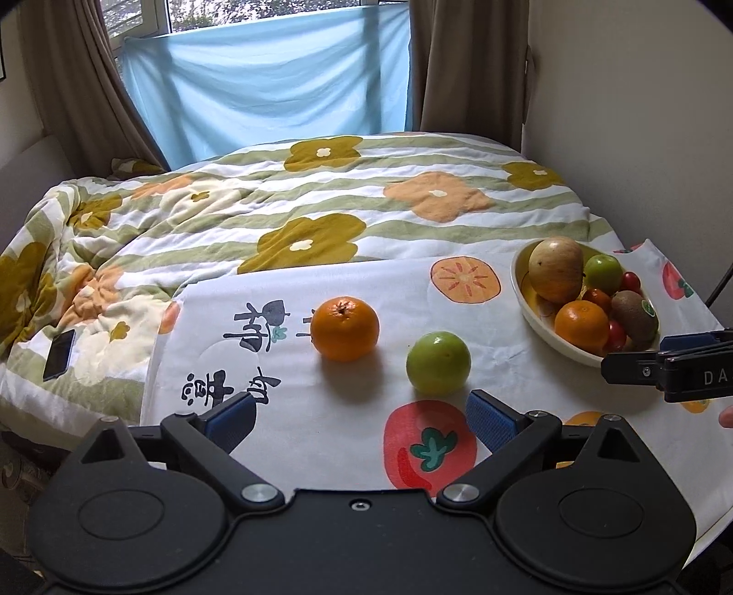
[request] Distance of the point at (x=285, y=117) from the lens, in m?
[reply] Around 1.344m.
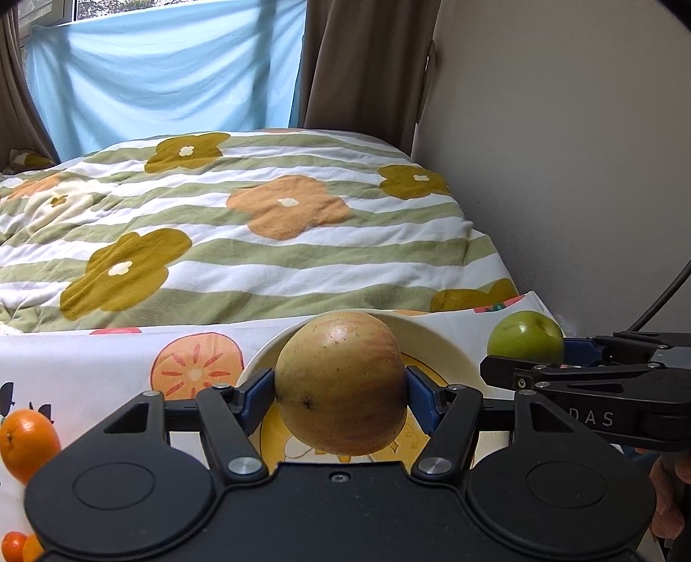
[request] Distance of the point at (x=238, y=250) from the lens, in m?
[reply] Around 0.605m.
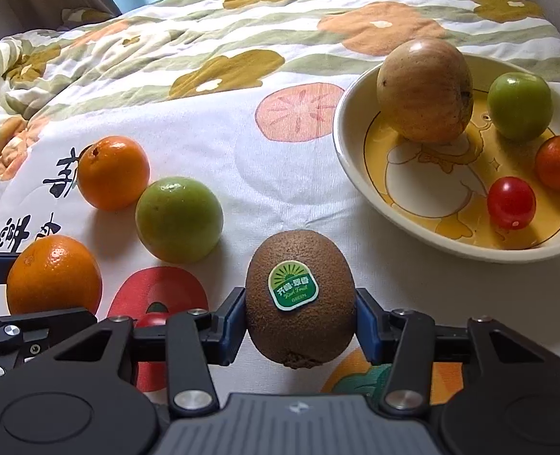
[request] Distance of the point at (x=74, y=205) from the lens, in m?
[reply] Around 0.287m.
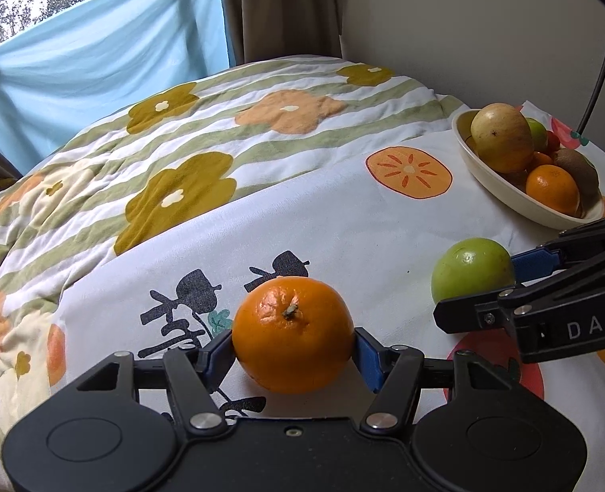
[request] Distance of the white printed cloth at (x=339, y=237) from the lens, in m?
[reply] Around 0.219m.
